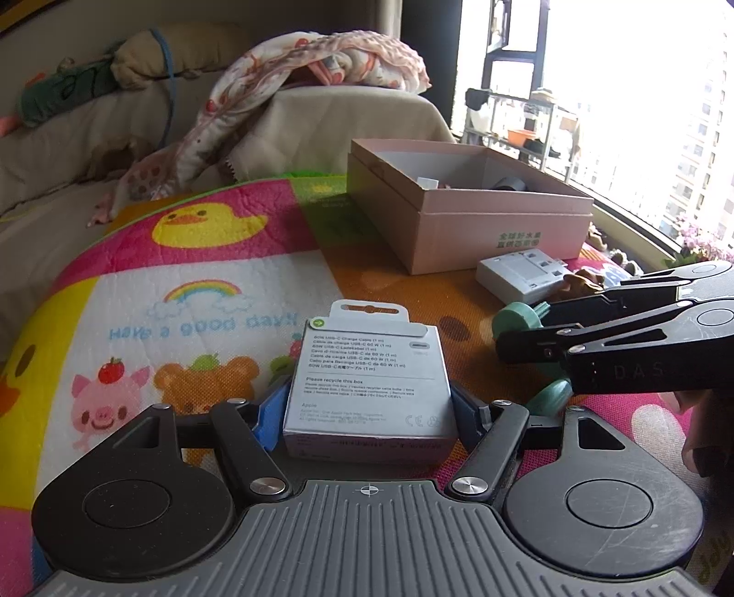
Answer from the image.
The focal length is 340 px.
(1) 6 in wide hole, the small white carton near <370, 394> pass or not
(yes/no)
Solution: yes
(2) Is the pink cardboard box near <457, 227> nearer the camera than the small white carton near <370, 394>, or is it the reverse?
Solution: the small white carton
